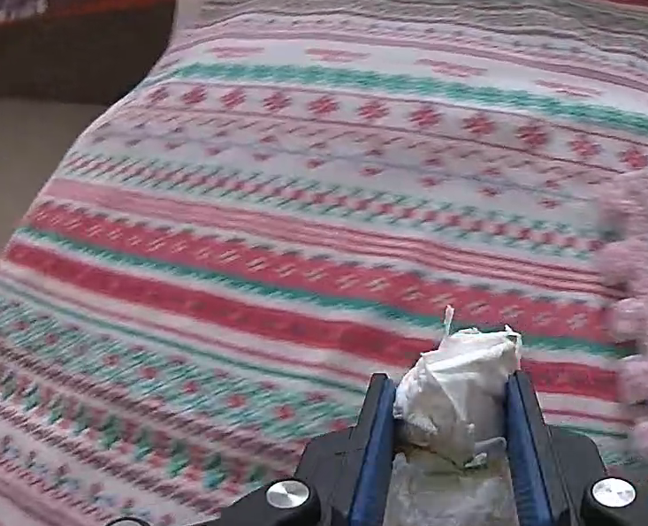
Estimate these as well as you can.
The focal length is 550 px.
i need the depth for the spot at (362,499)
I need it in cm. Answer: It's roughly 7.9 centimetres from the lens.
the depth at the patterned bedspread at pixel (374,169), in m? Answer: I'd say 0.270 metres.
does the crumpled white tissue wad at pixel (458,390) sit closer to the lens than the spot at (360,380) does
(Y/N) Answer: Y
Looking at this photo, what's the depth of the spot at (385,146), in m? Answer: Maybe 0.274 metres.
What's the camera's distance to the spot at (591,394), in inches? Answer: Depth: 7.7 inches.
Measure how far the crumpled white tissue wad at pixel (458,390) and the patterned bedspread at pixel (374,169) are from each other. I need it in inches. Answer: roughly 7.1 inches
